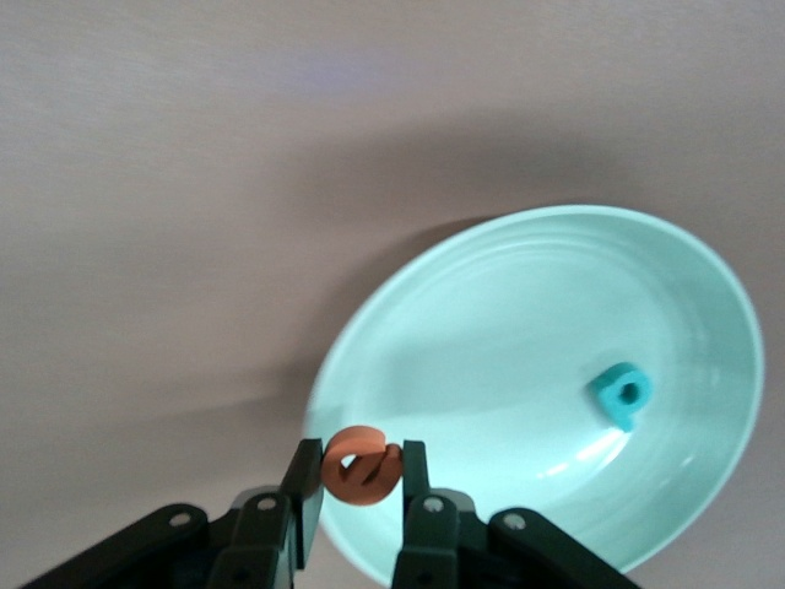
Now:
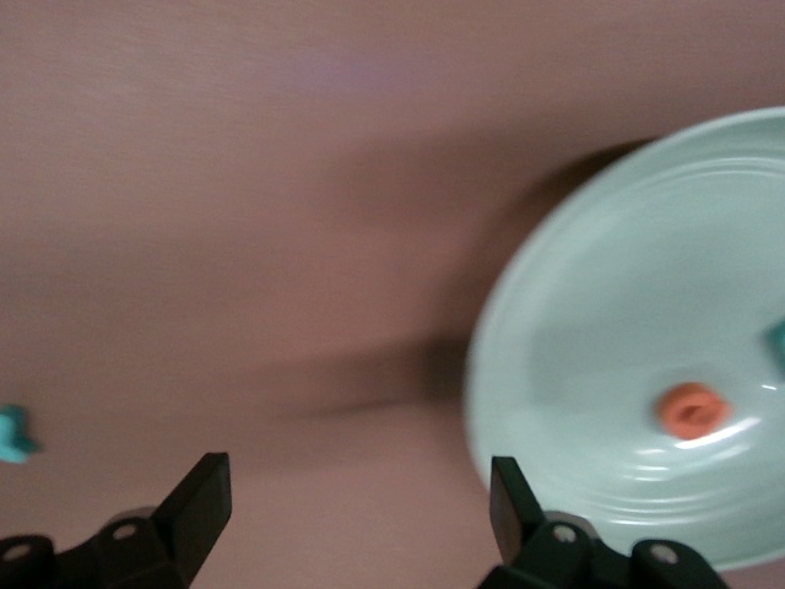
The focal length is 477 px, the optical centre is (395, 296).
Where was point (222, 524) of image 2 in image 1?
on the gripper
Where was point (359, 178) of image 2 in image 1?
[199, 251]
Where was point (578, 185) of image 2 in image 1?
[411, 258]
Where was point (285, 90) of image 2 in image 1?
[115, 166]
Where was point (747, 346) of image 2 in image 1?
[573, 396]
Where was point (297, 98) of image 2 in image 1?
[129, 175]
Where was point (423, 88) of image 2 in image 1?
[256, 169]
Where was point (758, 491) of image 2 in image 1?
[590, 521]
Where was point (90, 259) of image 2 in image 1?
out of view
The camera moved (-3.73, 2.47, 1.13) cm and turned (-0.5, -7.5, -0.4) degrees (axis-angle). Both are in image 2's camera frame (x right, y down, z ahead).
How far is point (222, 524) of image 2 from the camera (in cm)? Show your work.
Same point in image 1: it moves with the camera, so can't triangulate
Depth by eye ~ 14.5 cm
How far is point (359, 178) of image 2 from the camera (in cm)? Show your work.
Same point in image 1: (199, 251)
Lens distortion: small
Corrected for the turn = (199, 251) rotated by (0.5, 7.5, 0.4) degrees = (269, 248)
Shift in x = 269 - 359 = -90 px
Pixels from centre = 269 - 395 = -126 px
Depth = (focal length * move right - pixels from centre * move ahead) / shift = (477 * (-3.73) - (-126) * 1.13) / (-90) = (-1779.21 - (-142.38)) / (-90) = -1636.83 / (-90) = 18.2 cm
